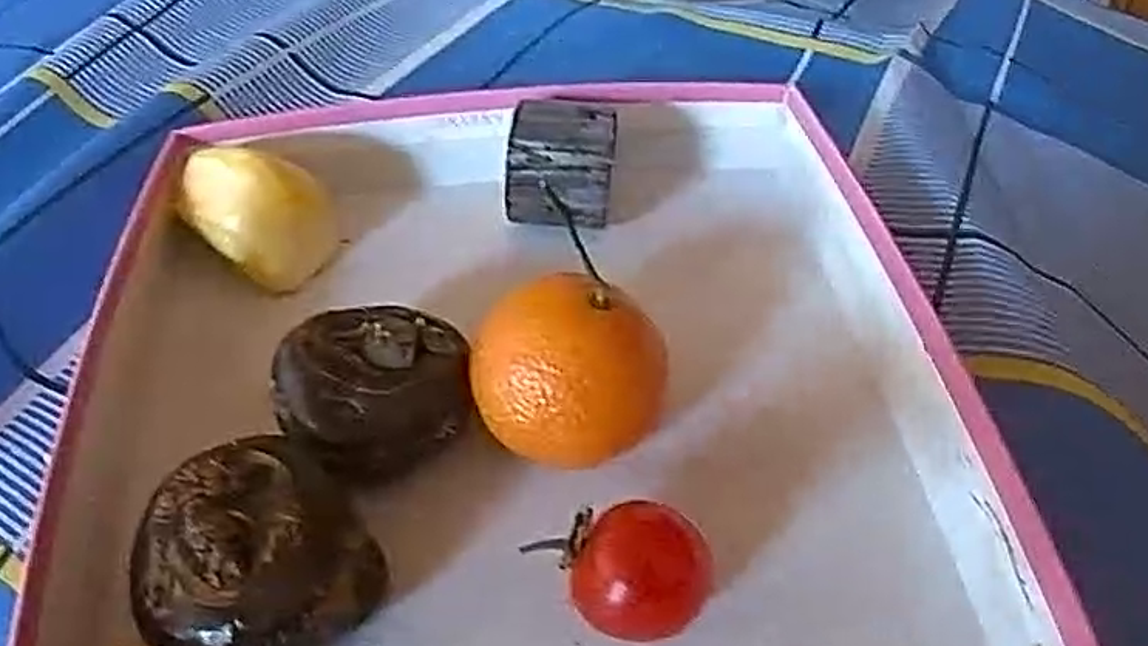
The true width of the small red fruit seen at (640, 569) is 26 millimeters.
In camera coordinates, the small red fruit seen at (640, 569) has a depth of 168 millimeters.
